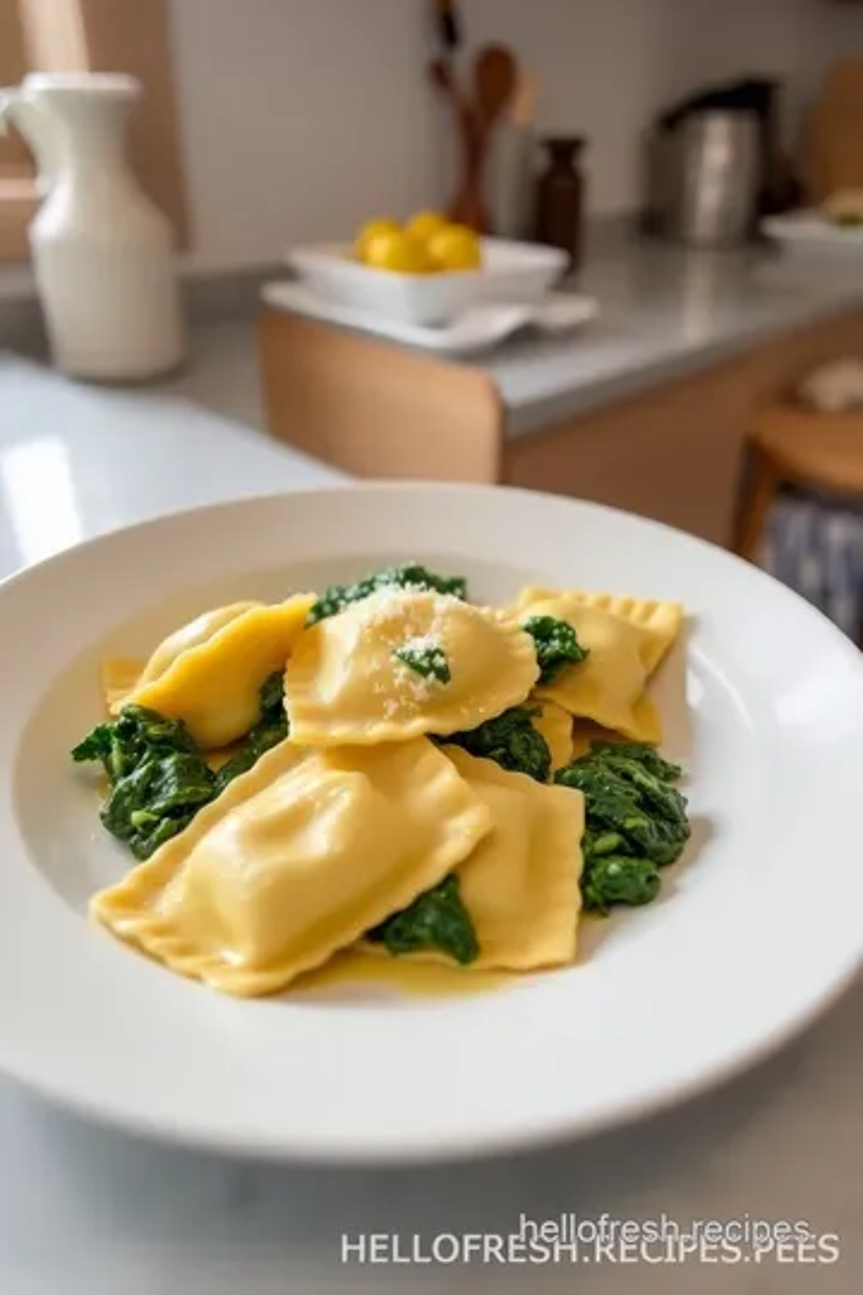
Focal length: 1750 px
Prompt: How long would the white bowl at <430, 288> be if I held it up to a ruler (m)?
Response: approximately 0.21 metres

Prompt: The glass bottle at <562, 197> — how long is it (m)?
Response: approximately 0.13 metres

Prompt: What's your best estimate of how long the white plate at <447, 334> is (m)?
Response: approximately 0.26 metres

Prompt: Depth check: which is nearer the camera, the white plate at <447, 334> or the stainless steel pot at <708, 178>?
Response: the white plate

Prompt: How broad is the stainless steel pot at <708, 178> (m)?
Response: approximately 0.14 metres

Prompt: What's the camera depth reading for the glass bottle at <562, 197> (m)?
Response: approximately 1.69 metres

